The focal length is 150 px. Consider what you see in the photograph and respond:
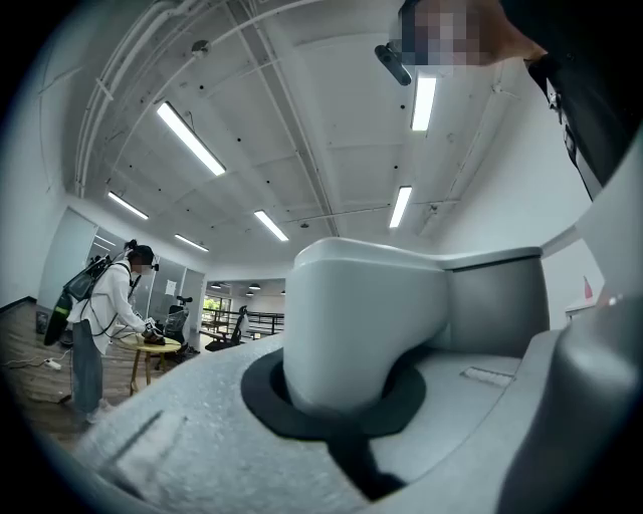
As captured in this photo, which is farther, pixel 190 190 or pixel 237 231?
pixel 237 231

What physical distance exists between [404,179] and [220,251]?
6327 mm

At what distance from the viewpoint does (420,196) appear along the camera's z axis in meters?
2.710

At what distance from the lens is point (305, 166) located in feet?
7.451

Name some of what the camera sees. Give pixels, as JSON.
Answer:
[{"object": "handle", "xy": [361, 322]}]

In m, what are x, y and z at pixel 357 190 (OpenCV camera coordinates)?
(0.662, -1.254, 2.869)

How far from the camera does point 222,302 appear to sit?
4942mm

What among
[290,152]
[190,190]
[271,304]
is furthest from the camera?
[271,304]

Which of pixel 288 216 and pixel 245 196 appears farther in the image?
pixel 288 216

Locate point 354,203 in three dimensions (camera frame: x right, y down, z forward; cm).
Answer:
(67.0, -110.5, 325.2)

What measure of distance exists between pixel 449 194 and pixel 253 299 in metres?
6.734

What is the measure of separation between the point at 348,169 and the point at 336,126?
0.777 metres

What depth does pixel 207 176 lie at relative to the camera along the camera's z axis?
248.5 centimetres

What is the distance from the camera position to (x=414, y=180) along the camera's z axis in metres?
2.400

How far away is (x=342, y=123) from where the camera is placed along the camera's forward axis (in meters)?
1.673

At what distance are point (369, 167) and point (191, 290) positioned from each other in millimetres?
6325

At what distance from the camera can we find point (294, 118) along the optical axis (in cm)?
153.3

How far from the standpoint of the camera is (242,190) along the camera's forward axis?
2943 mm
